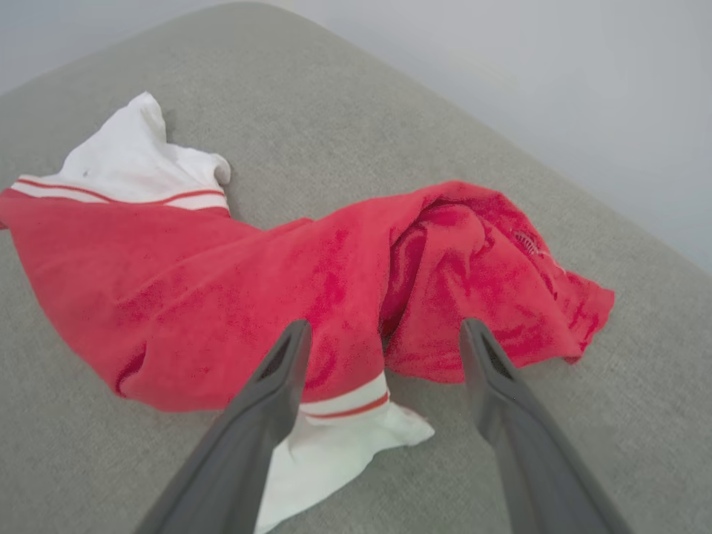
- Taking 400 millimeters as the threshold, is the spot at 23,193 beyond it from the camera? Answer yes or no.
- no
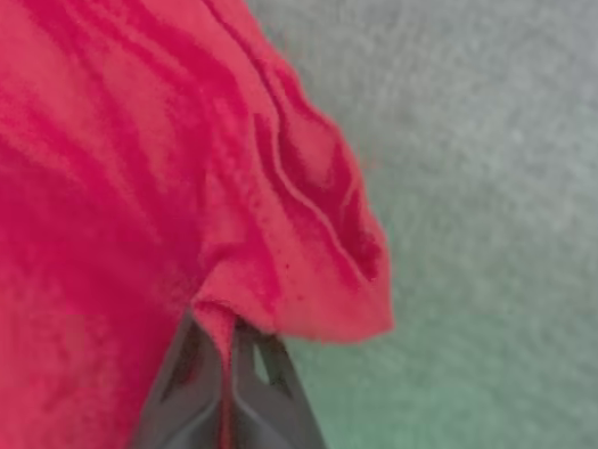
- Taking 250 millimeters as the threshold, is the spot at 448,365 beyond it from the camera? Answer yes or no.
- no
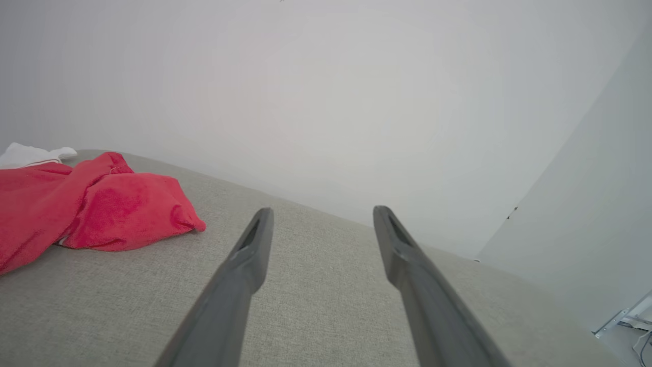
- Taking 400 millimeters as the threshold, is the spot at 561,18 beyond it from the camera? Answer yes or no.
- yes
